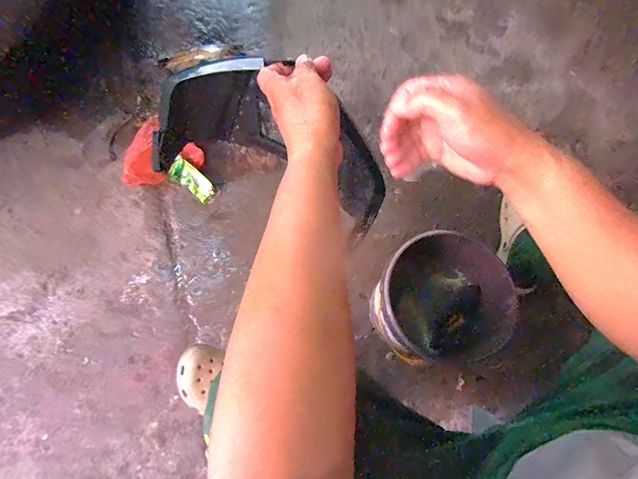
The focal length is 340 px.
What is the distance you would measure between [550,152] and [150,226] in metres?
0.834

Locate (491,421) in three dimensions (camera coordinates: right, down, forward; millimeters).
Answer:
(295, 310, 577)

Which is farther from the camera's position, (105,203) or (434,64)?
(434,64)

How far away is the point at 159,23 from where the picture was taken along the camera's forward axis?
3.344 ft

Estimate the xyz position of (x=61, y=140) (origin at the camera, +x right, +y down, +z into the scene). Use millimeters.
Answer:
(-701, -268, 919)

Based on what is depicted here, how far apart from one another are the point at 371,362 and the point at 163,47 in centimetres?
105.6

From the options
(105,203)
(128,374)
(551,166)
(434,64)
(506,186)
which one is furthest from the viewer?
(434,64)

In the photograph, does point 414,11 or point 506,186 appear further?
point 414,11

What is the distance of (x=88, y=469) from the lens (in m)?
0.680

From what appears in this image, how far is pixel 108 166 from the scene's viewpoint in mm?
889

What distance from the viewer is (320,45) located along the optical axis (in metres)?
1.020

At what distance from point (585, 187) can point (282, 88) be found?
0.276 meters

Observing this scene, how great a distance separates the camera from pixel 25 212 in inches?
32.90

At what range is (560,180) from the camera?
0.914 feet

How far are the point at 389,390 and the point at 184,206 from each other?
65.8 cm

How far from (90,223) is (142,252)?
0.157 meters

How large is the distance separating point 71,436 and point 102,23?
3.493 feet

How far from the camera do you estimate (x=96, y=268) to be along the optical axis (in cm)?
80.7

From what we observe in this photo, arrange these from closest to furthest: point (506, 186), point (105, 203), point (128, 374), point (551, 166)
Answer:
point (551, 166) → point (506, 186) → point (128, 374) → point (105, 203)

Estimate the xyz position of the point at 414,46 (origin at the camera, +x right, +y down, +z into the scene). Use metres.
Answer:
(0.296, -0.595, 1.046)

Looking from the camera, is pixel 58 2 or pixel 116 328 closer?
pixel 116 328

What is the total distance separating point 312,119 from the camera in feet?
0.952

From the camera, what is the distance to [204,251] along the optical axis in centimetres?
82.3
